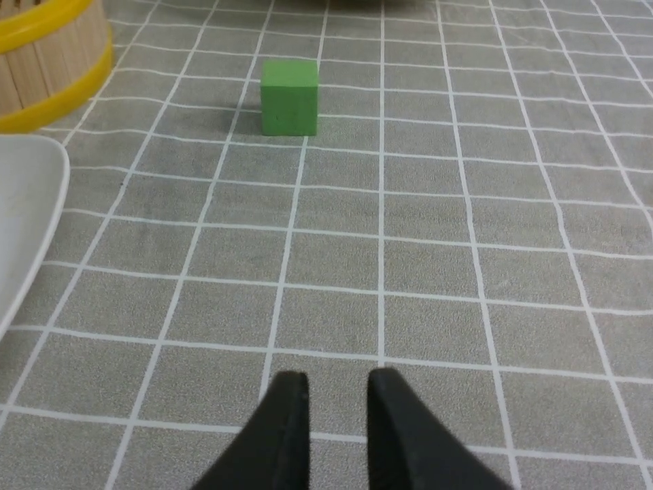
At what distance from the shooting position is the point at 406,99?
433mm

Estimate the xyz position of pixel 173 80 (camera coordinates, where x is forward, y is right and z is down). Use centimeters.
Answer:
(43.8, -10.9, -11.6)

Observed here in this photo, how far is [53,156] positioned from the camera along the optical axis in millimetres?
321

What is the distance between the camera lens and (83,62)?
0.40m

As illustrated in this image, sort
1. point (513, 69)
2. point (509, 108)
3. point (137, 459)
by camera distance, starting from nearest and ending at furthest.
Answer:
point (137, 459) → point (509, 108) → point (513, 69)

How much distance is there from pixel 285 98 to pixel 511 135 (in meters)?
0.15

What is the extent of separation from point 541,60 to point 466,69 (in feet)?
0.21

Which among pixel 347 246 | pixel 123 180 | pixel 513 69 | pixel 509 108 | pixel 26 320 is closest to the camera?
pixel 26 320

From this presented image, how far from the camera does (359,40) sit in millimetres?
499

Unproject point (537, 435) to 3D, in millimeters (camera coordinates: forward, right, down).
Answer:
(239, 81, 73)

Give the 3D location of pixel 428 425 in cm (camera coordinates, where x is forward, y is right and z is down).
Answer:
(9.2, 1.5, 2.7)

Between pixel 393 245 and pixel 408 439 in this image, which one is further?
pixel 393 245

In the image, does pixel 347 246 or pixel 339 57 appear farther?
pixel 339 57

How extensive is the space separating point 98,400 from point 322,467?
93 millimetres

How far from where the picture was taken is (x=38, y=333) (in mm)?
266

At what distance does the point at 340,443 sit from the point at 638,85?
0.37m

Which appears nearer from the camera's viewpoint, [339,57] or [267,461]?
[267,461]

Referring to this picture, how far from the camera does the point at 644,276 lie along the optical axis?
307 millimetres

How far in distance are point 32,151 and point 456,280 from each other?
0.756 feet

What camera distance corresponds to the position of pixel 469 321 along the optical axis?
28.2 centimetres

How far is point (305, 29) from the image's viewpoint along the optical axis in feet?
1.68

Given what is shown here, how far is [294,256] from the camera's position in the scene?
31.0cm

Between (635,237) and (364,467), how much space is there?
7.83 inches
